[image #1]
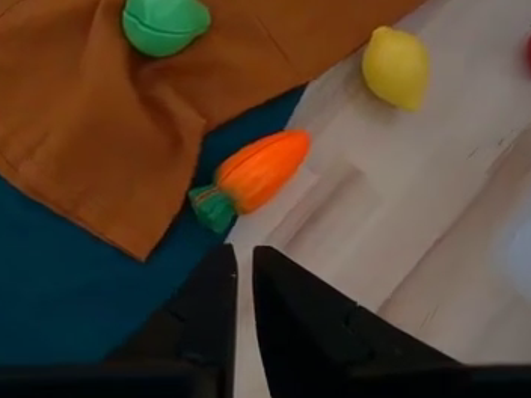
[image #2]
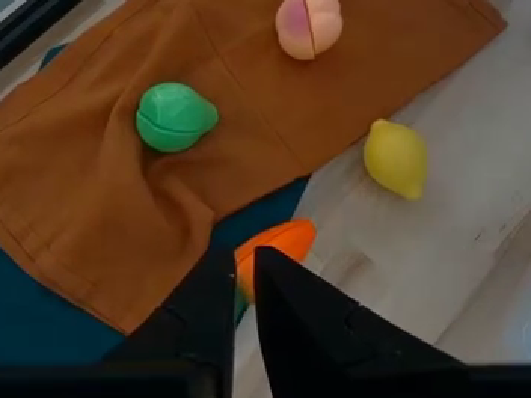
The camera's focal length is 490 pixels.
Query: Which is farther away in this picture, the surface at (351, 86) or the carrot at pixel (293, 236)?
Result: the surface at (351, 86)
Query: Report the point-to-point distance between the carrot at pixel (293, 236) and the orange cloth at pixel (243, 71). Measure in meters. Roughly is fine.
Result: 0.14 metres
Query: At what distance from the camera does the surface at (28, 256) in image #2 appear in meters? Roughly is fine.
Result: 0.33 metres
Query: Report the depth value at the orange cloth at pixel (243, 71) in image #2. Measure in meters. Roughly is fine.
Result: 0.39 metres
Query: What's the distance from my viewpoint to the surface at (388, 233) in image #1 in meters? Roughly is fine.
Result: 0.37 metres
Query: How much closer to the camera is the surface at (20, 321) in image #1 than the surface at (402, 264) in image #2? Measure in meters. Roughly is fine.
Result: 0.08 metres
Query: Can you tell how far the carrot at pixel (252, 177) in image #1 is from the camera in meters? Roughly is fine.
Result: 0.31 metres
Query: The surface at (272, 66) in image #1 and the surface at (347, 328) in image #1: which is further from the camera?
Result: the surface at (272, 66) in image #1
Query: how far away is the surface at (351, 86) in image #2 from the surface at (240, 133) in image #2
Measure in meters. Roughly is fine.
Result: 0.10 metres
